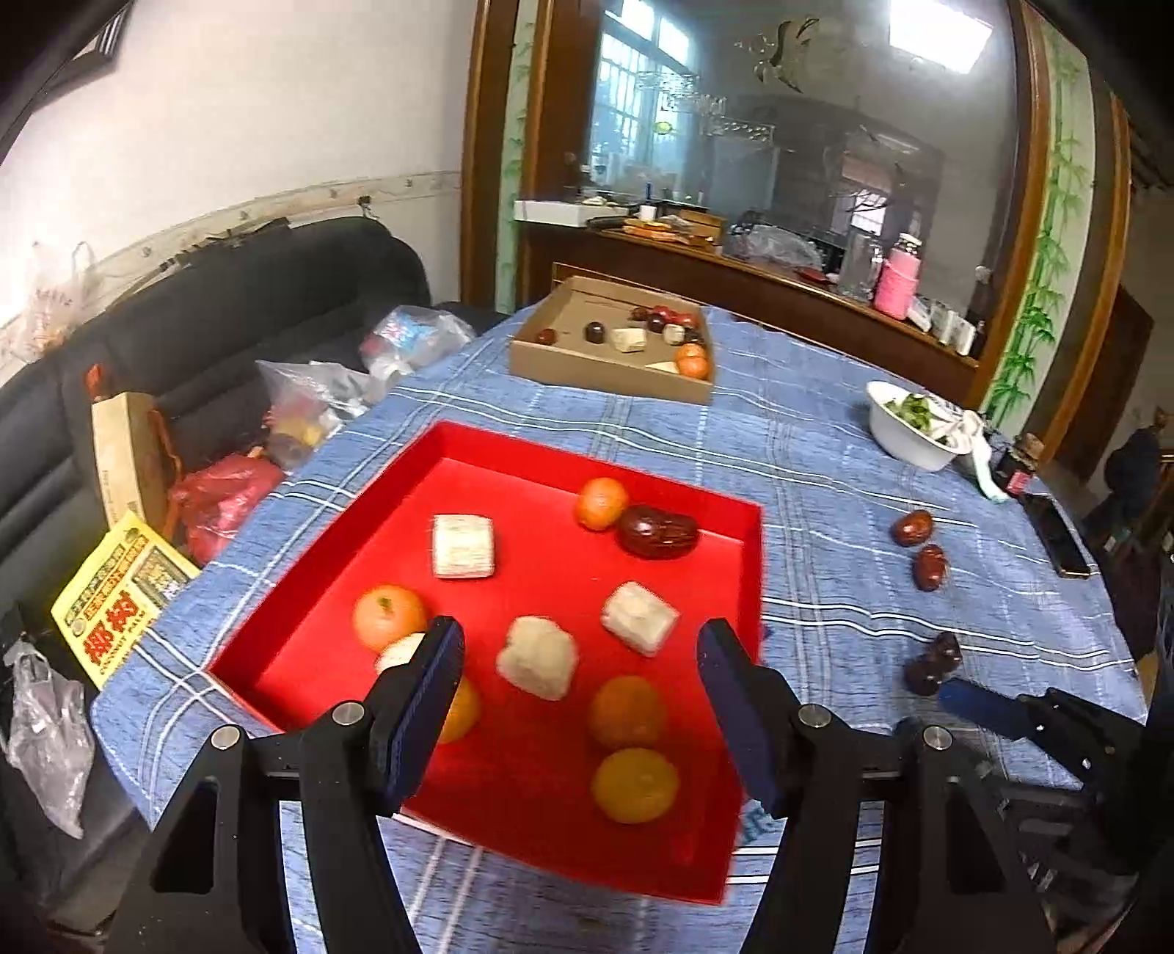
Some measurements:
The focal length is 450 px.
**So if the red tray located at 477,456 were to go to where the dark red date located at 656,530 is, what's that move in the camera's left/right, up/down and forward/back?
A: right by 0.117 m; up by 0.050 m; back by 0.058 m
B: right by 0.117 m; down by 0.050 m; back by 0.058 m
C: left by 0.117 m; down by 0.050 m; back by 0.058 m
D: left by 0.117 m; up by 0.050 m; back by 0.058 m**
B

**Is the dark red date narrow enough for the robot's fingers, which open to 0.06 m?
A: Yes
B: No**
A

